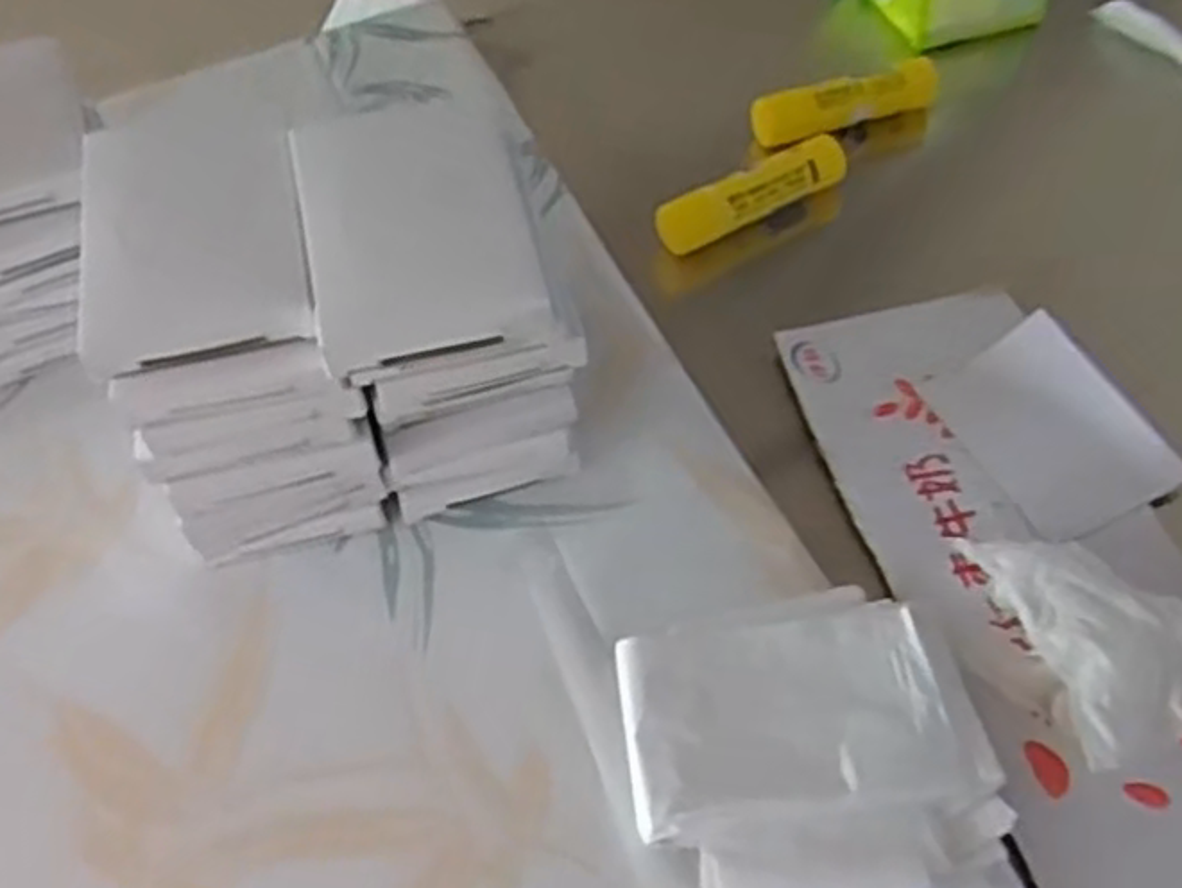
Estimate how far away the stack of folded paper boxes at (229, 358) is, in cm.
50.7
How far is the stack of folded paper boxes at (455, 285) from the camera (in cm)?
51.1
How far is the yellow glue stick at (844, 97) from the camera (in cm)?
71.3
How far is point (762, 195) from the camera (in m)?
0.651
